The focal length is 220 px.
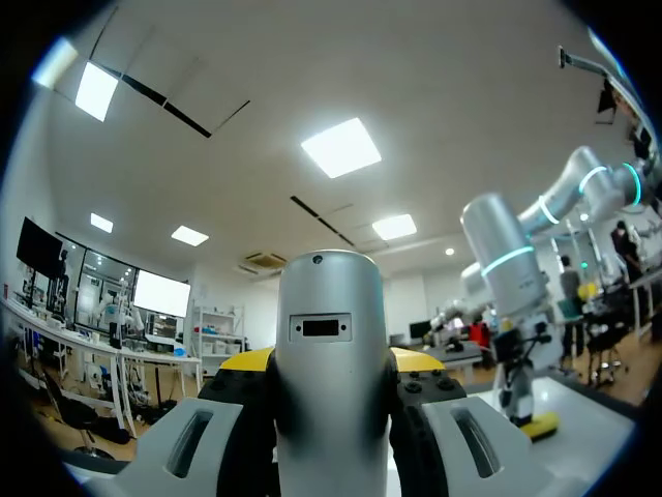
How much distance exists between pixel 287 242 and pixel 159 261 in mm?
3318

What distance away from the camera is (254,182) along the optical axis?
7.546 feet

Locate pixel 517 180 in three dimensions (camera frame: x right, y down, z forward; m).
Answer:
(2.579, -1.075, 2.177)

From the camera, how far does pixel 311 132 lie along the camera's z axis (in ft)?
5.780

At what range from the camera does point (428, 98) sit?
4.580 feet

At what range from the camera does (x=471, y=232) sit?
305 millimetres

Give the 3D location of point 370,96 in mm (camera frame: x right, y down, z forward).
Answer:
(282, -1301, 1428)

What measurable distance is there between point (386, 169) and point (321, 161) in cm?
75.0

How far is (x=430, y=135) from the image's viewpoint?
1.781m

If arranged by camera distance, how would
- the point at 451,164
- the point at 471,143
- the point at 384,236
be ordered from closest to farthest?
the point at 471,143, the point at 451,164, the point at 384,236

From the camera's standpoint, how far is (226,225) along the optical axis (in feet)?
9.991

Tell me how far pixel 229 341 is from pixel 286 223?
322.9 cm

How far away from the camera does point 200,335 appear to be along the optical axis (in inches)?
135.18

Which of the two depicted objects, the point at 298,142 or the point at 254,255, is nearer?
the point at 298,142

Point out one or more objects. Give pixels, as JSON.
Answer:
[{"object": "probe", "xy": [331, 384]}]

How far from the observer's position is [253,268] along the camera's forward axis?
476.0 cm

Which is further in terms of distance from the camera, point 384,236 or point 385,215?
point 384,236

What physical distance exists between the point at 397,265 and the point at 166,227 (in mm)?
4753
